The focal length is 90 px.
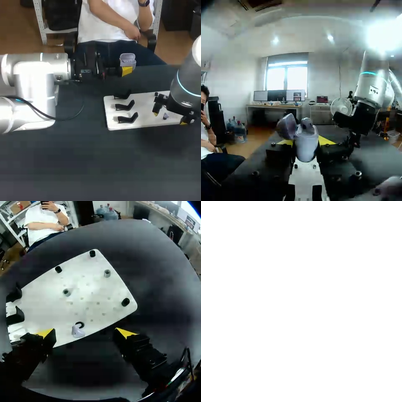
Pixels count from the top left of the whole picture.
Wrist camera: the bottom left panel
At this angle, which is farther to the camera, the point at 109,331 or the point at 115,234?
the point at 115,234

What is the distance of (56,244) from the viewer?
20.7cm

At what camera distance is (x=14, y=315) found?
0.117 metres

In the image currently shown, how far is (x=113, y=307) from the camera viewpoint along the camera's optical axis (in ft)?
0.471

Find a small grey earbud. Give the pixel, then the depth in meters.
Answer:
(77,332), 0.103 meters

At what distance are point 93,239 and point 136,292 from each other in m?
0.187

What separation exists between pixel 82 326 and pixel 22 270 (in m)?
0.262

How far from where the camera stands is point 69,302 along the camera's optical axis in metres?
0.146

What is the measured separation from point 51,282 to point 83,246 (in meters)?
0.123

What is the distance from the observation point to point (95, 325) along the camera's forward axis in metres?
0.136

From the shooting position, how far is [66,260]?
183 millimetres

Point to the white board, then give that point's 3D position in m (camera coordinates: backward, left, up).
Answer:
(85, 295), at (-0.149, 0.026, 0.010)

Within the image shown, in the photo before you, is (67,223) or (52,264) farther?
(67,223)

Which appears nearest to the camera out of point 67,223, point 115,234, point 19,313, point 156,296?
point 19,313

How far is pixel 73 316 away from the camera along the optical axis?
0.139 m

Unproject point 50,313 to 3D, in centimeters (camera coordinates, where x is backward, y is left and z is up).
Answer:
(-14.1, 8.8, -2.2)

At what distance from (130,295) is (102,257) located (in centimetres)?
9.9

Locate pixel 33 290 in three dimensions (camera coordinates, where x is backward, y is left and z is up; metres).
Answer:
(-0.155, 0.147, 0.024)

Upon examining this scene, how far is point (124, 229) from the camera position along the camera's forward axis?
0.223 metres
